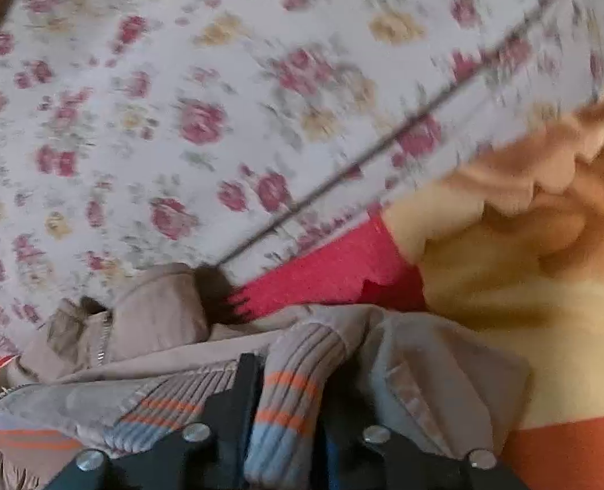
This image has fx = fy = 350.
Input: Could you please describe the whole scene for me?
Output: A crumpled greyish-beige garment with ribbed, orange-striped bands lies in front of the black gripper at the bottom of the photo. Behind it is white fabric printed with pink and yellow flowers, and on the right is a colourful cloth in red, yellow and orange.
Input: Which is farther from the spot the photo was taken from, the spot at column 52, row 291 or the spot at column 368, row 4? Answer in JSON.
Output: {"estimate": "spot at column 52, row 291"}
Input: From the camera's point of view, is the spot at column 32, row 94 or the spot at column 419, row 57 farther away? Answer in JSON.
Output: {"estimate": "spot at column 32, row 94"}
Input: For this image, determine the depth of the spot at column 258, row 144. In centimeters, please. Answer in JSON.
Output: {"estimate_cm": 18.3}
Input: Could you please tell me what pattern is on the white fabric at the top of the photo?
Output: Pink and yellow flowers
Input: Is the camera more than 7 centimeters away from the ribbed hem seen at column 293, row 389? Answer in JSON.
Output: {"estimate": true}
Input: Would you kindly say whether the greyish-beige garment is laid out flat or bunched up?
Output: The garment is bunched up and crumpled.
